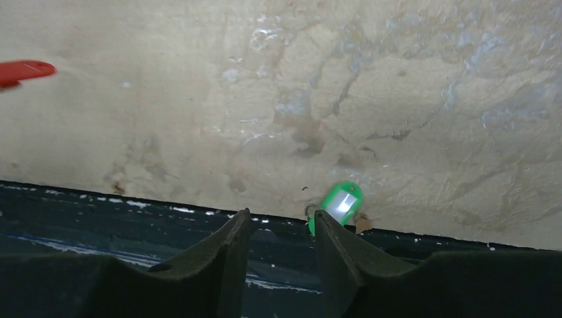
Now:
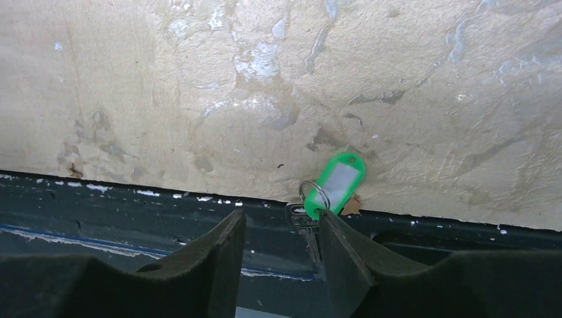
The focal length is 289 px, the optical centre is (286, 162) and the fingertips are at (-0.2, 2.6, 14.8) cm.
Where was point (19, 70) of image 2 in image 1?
[87, 102]
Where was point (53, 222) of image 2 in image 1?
[87, 235]
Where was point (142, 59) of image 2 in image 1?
[197, 97]
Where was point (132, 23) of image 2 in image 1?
[192, 69]
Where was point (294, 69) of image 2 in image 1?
[322, 110]
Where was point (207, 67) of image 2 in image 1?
[251, 106]
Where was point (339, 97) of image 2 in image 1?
[358, 134]
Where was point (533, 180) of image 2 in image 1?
[513, 205]
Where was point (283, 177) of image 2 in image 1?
[307, 198]
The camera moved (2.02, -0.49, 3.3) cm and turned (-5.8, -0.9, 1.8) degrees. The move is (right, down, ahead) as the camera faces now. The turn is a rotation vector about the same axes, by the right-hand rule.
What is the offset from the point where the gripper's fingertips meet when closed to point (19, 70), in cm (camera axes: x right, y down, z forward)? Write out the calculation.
Same point in image 1: (87, 102)
Lens distortion: small
With the camera's turn undone = (87, 102) rotated by (5.8, 0.9, -1.8) degrees = (86, 78)
Shift in x = 86 - 19 = 67 px
Pixels from centre = 86 - 286 = -200 px
Depth = (focal length * move right - pixels from centre * move ahead) / shift = (289 * 2.02 - (-200) * 3.3) / 67 = (583.78 - (-660)) / 67 = 1243.78 / 67 = 18.6 cm
Right of the camera ~ -17.4 cm
Down from the camera ~ -6.0 cm
From the fingertips = (right, down, depth) - fingertips = (-17.4, -6.0, 18.6) - (-0.2, 2.6, 14.8) = (-17.2, -8.6, 3.8) cm
Between the fingers? no
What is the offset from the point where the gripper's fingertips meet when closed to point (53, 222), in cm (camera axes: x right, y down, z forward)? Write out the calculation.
Same point in image 1: (87, 235)
Lens distortion: small
With the camera's turn undone = (87, 235) rotated by (5.8, 0.9, -1.8) degrees = (100, 210)
Shift in x = 100 - 53 = 47 px
Pixels from centre = 100 - 286 = -186 px
Depth = (focal length * move right - pixels from centre * move ahead) / shift = (289 * 2.02 - (-186) * 3.3) / 47 = (583.78 - (-613.8)) / 47 = 1197.58 / 47 = 25.5 cm
Right of the camera ~ -20.9 cm
Down from the camera ~ 5.3 cm
From the fingertips = (right, down, depth) - fingertips = (-20.9, 5.3, 25.5) - (-0.2, 2.6, 14.8) = (-20.7, 2.7, 10.7) cm
Between the fingers? no
